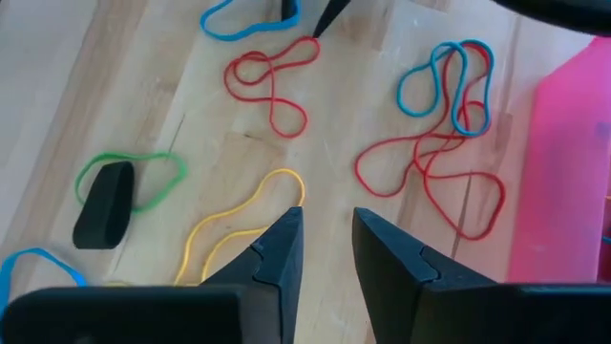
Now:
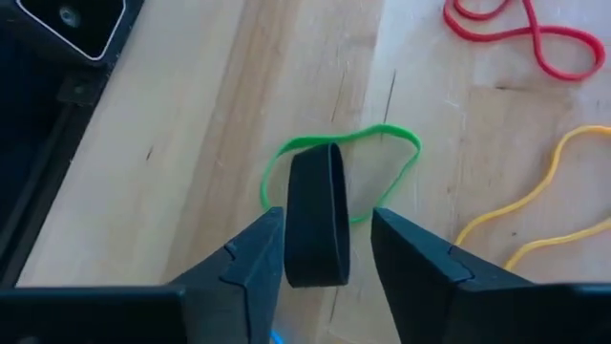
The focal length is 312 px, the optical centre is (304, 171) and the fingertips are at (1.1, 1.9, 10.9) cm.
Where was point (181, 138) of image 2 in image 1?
[25, 142]
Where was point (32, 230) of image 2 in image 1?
out of view
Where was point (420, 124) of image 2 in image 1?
[192, 154]
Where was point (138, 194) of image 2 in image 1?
out of view
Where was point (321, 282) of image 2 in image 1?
[103, 246]
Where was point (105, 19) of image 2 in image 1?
out of view
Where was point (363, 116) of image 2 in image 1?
[157, 143]
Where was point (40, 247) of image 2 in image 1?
out of view
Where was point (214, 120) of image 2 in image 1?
[51, 133]
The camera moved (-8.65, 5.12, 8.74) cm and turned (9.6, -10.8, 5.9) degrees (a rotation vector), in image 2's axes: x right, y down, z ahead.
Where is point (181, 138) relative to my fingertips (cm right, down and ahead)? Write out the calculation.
Same point in image 1: (25, 142)
Lens distortion: small
Without the rotation = (25, 142) rotated by (-9.6, 10.8, -5.9) degrees = (117, 217)
Disparity in y = 217 − 138 = 79 px
Pixels from centre = 217 − 171 = 46 px
Depth = (focal length × move down − pixels from centre × move ahead) ÷ disparity = (312 × 5.12 − 46 × 8.74) ÷ 79 = (1597.44 − 402.04) ÷ 79 = 1195.4 ÷ 79 = 15.1 cm
Right of the camera = (x − centre x) × depth ÷ focal length = (181 − 304) × 15.1 ÷ 312 = -6.0 cm
Down from the camera = (y − centre y) × depth ÷ focal length = (138 − 171) × 15.1 ÷ 312 = -1.6 cm
From the fingertips = (right, down, depth) − fingertips = (-6.0, -1.6, 15.1) − (1.1, 1.9, 10.9) = (-7.1, -3.5, 4.2) cm
Would the fingertips close on that exact spot? no
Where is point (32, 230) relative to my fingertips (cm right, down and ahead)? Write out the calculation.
Same point in image 1: out of view, so can't triangulate
Estimated depth ≈ 15.0 cm
Right of the camera ≈ -13.3 cm
Down from the camera ≈ 2.9 cm
From the fingertips = (right, down, depth) − fingertips = (-13.3, 2.9, 15.0) − (1.1, 1.9, 10.9) = (-14.4, 1.0, 4.1) cm
Would the fingertips close on that exact spot? no
